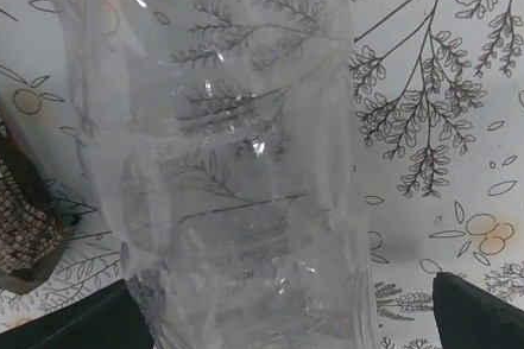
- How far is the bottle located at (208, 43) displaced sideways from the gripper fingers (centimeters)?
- 2.4 centimetres to the left
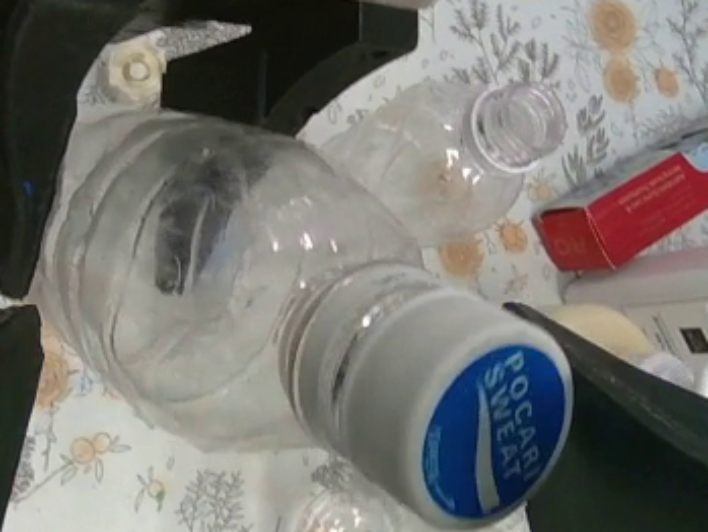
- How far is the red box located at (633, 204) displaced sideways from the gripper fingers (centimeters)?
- 21.2 centimetres to the right
